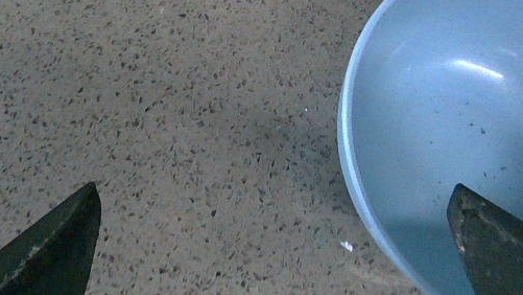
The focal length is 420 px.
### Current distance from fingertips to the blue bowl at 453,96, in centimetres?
13.6 cm

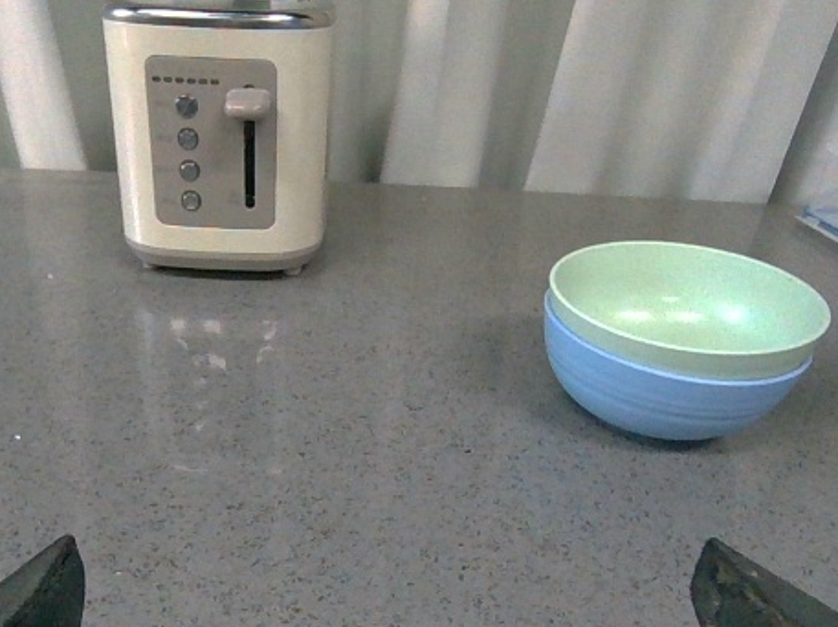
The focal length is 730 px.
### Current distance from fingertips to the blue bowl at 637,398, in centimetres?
29.8 cm

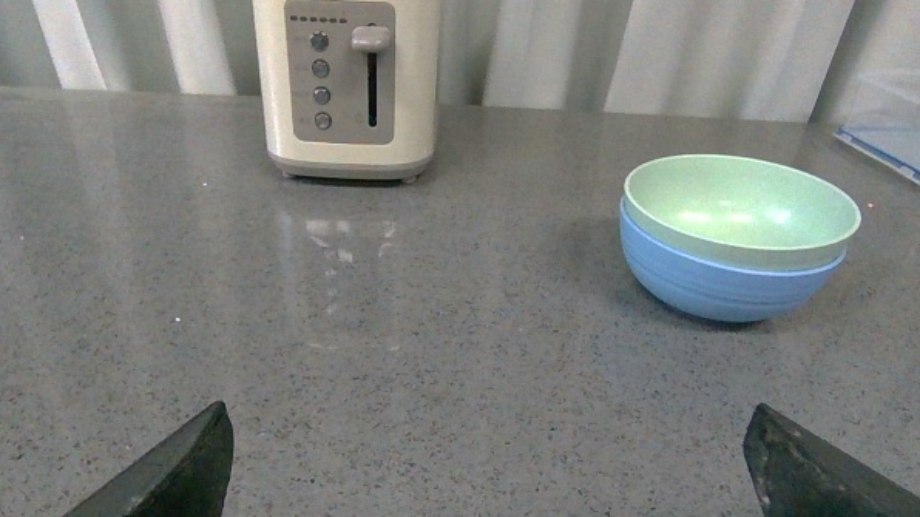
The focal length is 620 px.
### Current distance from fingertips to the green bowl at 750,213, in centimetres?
41.1 cm

